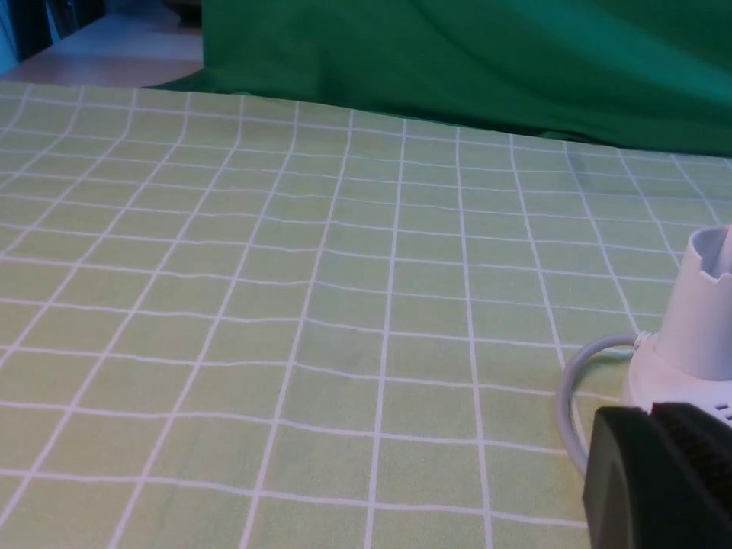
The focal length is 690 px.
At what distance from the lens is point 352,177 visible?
55.1 centimetres

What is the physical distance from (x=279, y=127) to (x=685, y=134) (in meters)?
0.352

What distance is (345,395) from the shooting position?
13.73 inches

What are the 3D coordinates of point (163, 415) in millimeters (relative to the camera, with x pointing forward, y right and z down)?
(337, -98, 68)

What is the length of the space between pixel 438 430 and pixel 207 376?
12.3 cm

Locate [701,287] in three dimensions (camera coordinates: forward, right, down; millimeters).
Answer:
(297, 146, 5)

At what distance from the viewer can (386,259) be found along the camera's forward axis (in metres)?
0.454

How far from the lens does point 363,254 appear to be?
1.507 feet

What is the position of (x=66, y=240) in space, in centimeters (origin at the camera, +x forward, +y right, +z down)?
(47.1, -20.1, -2.3)

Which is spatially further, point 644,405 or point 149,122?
point 149,122

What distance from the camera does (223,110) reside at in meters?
0.650

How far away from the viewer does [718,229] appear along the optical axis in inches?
12.03

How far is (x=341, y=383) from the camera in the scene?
1.169 feet

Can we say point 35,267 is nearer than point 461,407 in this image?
No

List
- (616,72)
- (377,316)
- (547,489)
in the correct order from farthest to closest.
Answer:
(616,72)
(377,316)
(547,489)

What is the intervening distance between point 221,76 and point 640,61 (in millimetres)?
393

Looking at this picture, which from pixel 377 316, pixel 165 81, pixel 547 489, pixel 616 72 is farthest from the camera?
pixel 165 81

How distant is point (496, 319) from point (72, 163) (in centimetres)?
37.4

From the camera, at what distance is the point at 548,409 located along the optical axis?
13.39 inches

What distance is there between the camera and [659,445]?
0.327ft

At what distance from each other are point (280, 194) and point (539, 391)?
0.870 feet

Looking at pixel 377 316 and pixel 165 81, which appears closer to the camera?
pixel 377 316

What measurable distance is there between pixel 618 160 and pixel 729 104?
0.316 ft
